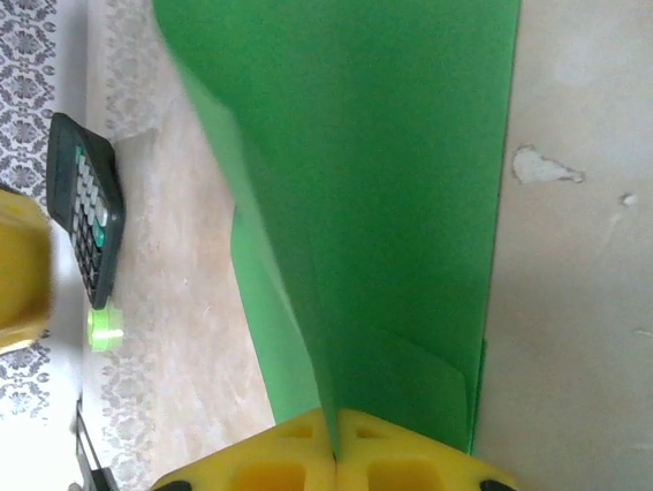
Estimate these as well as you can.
Q1. The spot at x=589, y=259 further away than the spot at x=156, y=295?
A1. No

Q2. The sheet at x=365, y=152 further away than the spot at x=232, y=401?
A2. No

Q3. The spot at x=372, y=236 further away than the spot at x=521, y=243?
A3. Yes

Q4. The spot at x=522, y=133 further away than the spot at x=296, y=46?
A4. No

Q5. Based on this photo, what's the distance between the sheet at x=365, y=152 and the spot at x=521, y=243 in cm?
A5. I get 4.2 cm.

